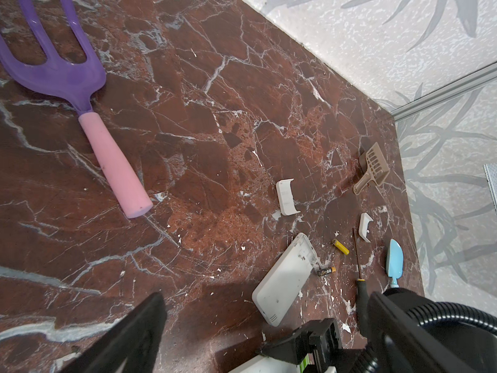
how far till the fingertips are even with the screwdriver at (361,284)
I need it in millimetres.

228 millimetres.

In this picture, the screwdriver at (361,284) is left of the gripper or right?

Right.

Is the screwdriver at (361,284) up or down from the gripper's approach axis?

Down.

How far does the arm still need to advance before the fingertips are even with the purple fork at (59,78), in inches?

6.3 inches.

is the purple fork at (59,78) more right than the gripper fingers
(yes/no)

No.

